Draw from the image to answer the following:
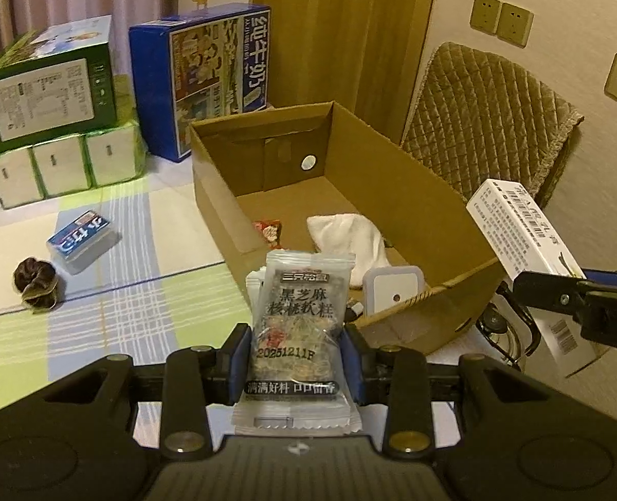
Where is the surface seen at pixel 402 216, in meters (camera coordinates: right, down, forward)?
(0.119, -0.043, 0.475)

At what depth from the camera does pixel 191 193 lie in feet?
1.813

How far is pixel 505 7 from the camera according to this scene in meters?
0.668

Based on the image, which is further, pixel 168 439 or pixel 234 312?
pixel 234 312

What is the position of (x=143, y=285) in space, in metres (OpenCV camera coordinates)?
(-0.193, 0.042, 0.420)

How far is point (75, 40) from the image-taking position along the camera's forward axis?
422 mm

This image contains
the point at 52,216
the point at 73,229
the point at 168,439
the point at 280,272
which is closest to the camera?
the point at 168,439

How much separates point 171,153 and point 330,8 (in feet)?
1.632

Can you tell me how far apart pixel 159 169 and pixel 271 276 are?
0.505m

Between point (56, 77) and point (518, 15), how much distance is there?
2.966 ft

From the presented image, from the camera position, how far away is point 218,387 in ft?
0.332

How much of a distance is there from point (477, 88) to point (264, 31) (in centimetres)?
49.4

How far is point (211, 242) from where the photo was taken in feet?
1.595

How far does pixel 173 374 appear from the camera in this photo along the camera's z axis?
0.086 m

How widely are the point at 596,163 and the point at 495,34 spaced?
1.248 feet

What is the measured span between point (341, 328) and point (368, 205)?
0.405 metres

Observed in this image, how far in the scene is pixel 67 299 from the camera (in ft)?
1.266

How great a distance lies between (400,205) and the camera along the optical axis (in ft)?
1.548

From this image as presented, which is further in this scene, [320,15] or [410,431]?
[320,15]

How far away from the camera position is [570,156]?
668 mm

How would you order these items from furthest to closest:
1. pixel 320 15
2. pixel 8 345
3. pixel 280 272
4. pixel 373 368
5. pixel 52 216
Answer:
pixel 320 15, pixel 52 216, pixel 8 345, pixel 280 272, pixel 373 368

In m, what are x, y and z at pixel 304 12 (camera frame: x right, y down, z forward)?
(-0.007, -0.520, 0.726)

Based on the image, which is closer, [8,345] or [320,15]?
[8,345]
